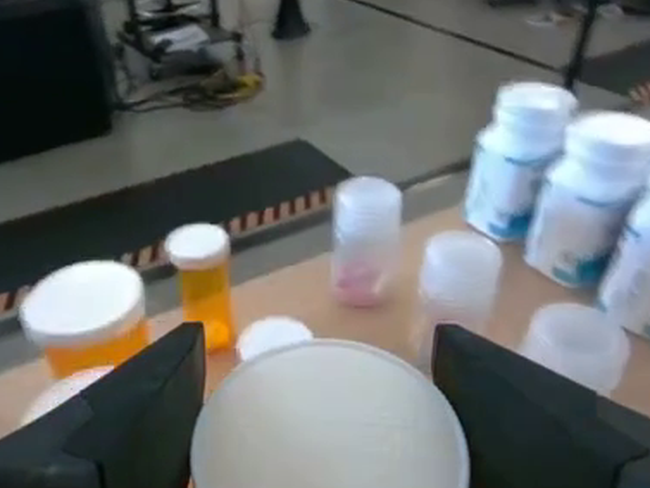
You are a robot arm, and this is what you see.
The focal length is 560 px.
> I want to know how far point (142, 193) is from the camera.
around 6.5 feet
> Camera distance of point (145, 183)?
around 6.7 feet
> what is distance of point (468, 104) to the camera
around 8.8 feet
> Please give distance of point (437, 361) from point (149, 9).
around 11.7 feet
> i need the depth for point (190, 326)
around 0.3 feet
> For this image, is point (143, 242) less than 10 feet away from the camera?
yep
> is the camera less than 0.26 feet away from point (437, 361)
nope
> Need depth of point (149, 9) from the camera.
around 10.5 feet
